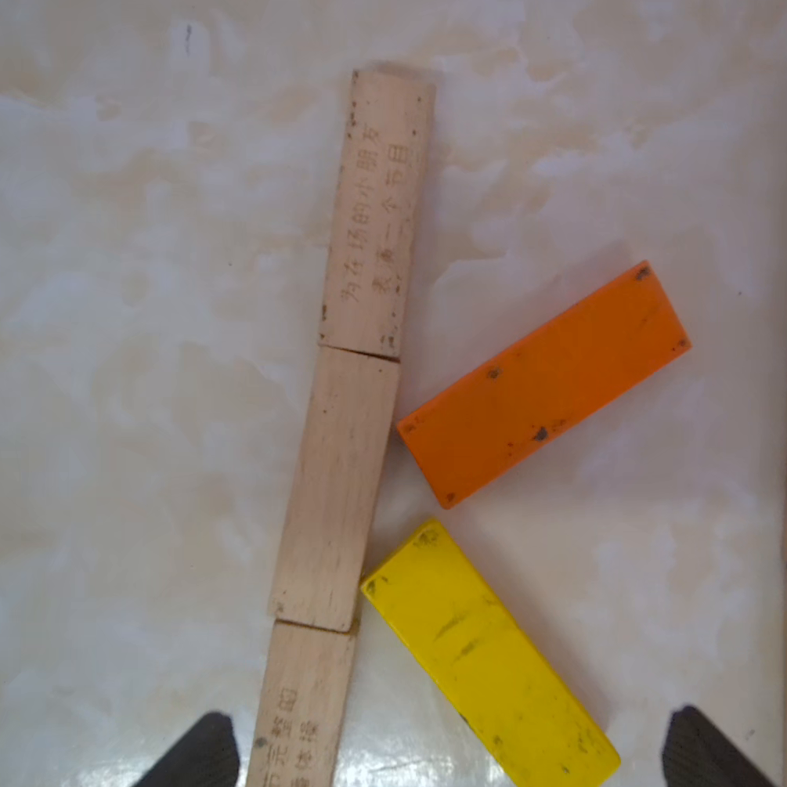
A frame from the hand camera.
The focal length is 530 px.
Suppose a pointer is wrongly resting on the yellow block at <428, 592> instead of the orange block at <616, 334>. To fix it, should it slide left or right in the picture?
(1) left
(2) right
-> (2) right
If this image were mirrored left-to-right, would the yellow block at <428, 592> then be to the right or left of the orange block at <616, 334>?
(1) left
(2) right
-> (2) right
